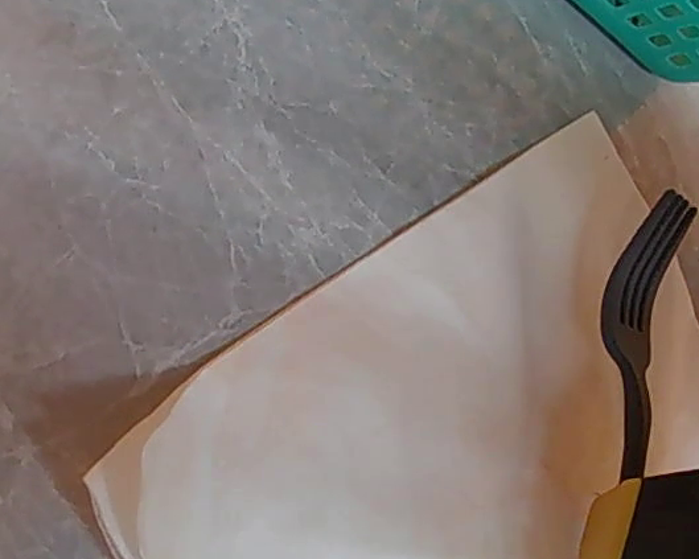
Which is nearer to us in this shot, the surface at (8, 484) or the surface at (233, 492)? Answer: the surface at (8, 484)
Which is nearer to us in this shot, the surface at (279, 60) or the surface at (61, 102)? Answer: the surface at (61, 102)
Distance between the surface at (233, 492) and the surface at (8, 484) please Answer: around 4.6 cm
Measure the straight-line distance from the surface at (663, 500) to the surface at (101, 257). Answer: around 12.4 cm
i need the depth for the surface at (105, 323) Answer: around 17.0 cm
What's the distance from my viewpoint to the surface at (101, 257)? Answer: around 17.3 cm
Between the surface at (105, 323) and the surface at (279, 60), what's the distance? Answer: around 7.9 cm
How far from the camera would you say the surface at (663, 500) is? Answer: around 16.9 cm
